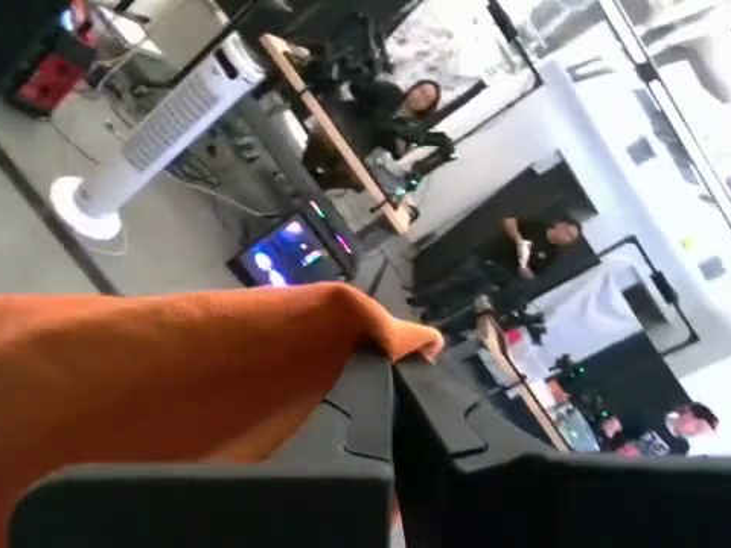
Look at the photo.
Which is nearer to the camera, would you say: pixel (165, 159) or pixel (641, 375)? -> Pixel (165, 159).
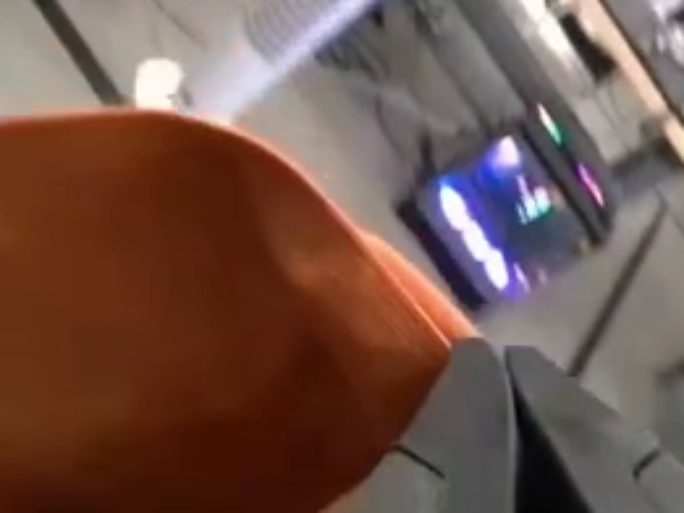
Which is nearer to the camera, would you say: pixel (3, 9) or pixel (543, 22)? -> Pixel (3, 9).
